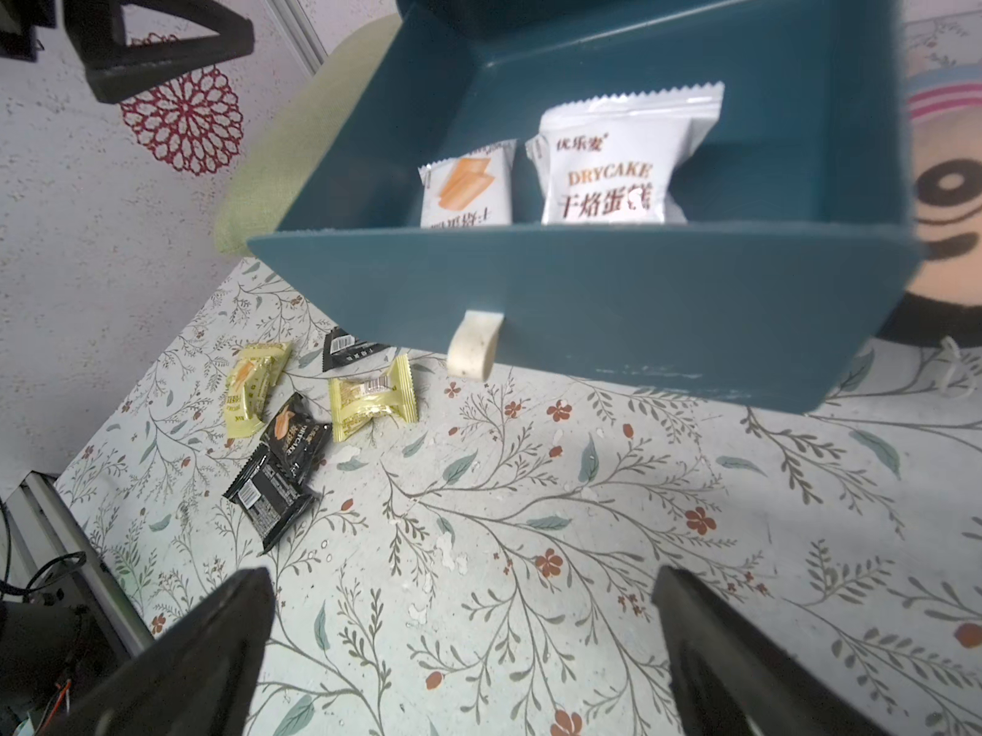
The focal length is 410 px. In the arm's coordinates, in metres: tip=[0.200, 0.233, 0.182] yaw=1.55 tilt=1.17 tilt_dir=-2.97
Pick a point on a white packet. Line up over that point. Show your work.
White packet: pixel (469, 182)
Where the gripper would land: (595, 661)
Gap right in the image: about 0.002 m
Gap up in the image: about 0.165 m
Image right, in the arm's axes = (cos(yaw), sin(yaw)) = (cos(1.55), sin(1.55)) = (0.021, 1.000)
Image up, in the arm's axes = (-sin(yaw), cos(yaw)) = (-1.000, 0.021)
Move = gap right * image right + gap up * image up = 0.002 * (0.021, 1.000) + 0.165 * (-1.000, 0.021) = (-0.165, 0.005) m
Goal = tip + move = (0.200, 0.233) + (-0.165, 0.005) = (0.035, 0.238) m
Distance to move = sqrt((-0.165)^2 + 0.005^2) = 0.165 m
Lined up before the move (within 0.02 m)? 0.165 >= 0.02, so no
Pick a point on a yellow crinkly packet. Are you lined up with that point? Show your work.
Yellow crinkly packet: pixel (363, 400)
Where the gripper would land: (595, 661)
Gap right in the image: about -0.153 m
Gap up in the image: about 0.170 m
Image right, in the arm's axes = (cos(yaw), sin(yaw)) = (cos(1.55), sin(1.55)) = (0.021, 1.000)
Image up, in the arm's axes = (-sin(yaw), cos(yaw)) = (-1.000, 0.021)
Move = gap right * image right + gap up * image up = -0.153 * (0.021, 1.000) + 0.170 * (-1.000, 0.021) = (-0.173, -0.149) m
Goal = tip + move = (0.200, 0.233) + (-0.173, -0.149) = (0.027, 0.084) m
Distance to move = sqrt((-0.173)^2 + (-0.149)^2) = 0.228 m
Lined up (within 0.02 m)? 0.228 >= 0.02, so no
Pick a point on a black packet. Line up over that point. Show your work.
Black packet: pixel (297, 435)
Where the gripper would land: (595, 661)
Gap right in the image: about -0.224 m
Gap up in the image: about 0.156 m
Image right, in the arm's axes = (cos(yaw), sin(yaw)) = (cos(1.55), sin(1.55)) = (0.021, 1.000)
Image up, in the arm's axes = (-sin(yaw), cos(yaw)) = (-1.000, 0.021)
Move = gap right * image right + gap up * image up = -0.224 * (0.021, 1.000) + 0.156 * (-1.000, 0.021) = (-0.161, -0.221) m
Goal = tip + move = (0.200, 0.233) + (-0.161, -0.221) = (0.039, 0.012) m
Distance to move = sqrt((-0.161)^2 + (-0.221)^2) = 0.273 m
Lined up before the move (within 0.02 m)? 0.273 >= 0.02, so no
